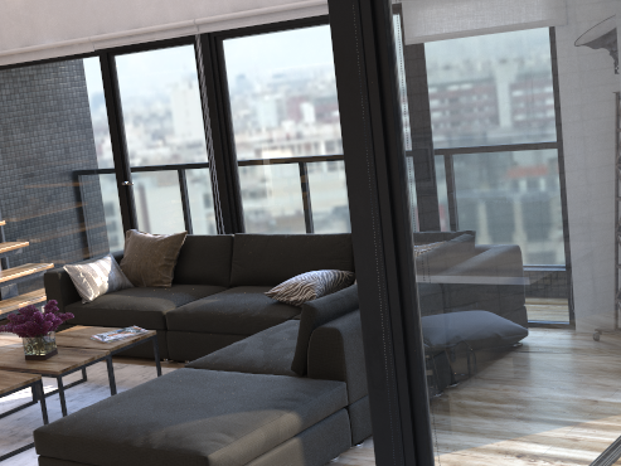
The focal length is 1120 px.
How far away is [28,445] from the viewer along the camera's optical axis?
5.57 m

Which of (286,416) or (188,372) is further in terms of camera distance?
(188,372)

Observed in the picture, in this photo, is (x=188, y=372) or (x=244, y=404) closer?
(x=244, y=404)

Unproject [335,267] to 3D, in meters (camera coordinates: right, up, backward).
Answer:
(0.15, -0.22, -6.97)

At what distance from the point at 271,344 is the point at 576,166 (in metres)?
3.03

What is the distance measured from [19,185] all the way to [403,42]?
6862 millimetres

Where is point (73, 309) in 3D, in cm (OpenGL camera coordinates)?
(-158, -51, -738)

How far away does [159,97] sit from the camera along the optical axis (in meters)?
8.33

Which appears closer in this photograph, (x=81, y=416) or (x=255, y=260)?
(x=81, y=416)

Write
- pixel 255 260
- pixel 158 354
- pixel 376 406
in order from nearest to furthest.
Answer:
pixel 376 406 < pixel 158 354 < pixel 255 260

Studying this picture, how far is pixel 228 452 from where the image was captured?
4303 millimetres

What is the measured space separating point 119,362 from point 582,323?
15.5ft

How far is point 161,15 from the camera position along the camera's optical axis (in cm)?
806

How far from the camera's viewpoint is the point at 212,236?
7.61 meters

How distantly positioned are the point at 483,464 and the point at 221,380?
2.15 metres

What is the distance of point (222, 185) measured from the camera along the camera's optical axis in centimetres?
808

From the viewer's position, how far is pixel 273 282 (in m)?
7.23

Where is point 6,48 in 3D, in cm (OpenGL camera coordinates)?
(-248, 151, -903)

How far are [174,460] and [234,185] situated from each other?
3.96 meters

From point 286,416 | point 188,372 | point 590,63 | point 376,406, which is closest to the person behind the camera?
point 590,63

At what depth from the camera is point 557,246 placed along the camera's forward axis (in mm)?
2916

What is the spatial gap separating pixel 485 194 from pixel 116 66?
596 cm

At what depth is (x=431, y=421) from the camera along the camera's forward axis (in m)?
3.22
